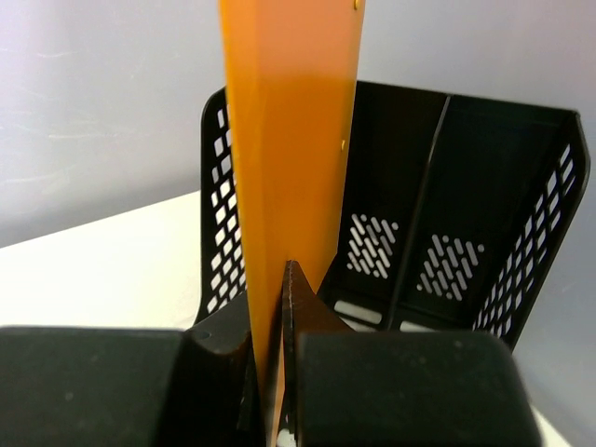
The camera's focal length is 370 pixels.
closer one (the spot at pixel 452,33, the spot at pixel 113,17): the spot at pixel 452,33
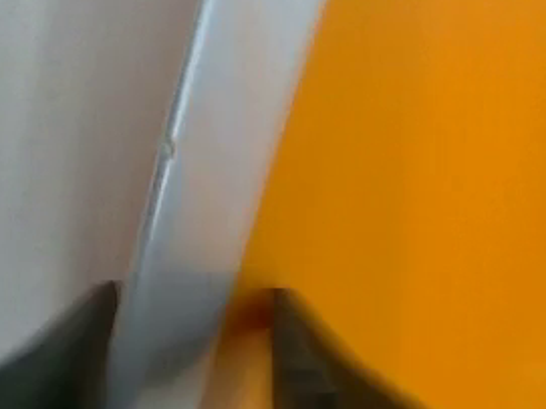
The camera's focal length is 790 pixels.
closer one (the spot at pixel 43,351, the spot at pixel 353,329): the spot at pixel 43,351
